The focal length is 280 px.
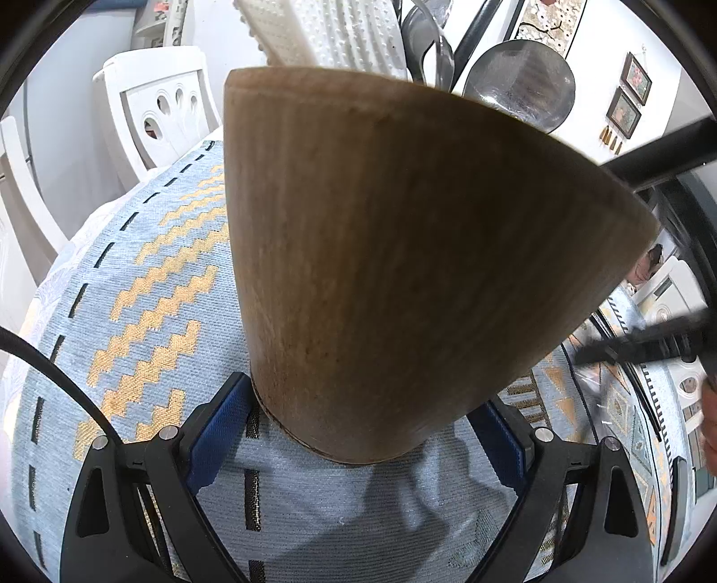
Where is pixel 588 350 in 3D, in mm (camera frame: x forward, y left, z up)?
(190, -224, -46)

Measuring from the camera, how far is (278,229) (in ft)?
0.130

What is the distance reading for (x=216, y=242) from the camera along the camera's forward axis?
16.6 cm

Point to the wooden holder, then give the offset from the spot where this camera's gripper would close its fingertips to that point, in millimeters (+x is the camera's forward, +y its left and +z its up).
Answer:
(403, 270), offset (-93, -7, 39)

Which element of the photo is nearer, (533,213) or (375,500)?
(533,213)

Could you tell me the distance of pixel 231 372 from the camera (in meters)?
0.115

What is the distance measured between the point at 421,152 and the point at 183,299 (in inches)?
5.83

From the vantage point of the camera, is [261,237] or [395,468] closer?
[261,237]

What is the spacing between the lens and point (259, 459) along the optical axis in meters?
0.092

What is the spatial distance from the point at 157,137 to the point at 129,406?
16.73 inches

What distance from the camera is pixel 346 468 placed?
99 millimetres

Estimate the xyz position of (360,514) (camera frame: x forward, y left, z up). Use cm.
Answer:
(8.6, -0.2, -8.5)

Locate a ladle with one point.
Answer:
[520, 84]

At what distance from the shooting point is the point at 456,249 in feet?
0.111

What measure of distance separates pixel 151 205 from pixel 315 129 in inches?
9.17

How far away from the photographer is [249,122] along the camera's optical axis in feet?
0.103

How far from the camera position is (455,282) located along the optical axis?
0.037 m

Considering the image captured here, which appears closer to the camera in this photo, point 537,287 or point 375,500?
point 537,287

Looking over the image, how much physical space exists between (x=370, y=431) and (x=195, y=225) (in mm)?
184

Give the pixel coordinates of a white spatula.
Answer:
(331, 36)
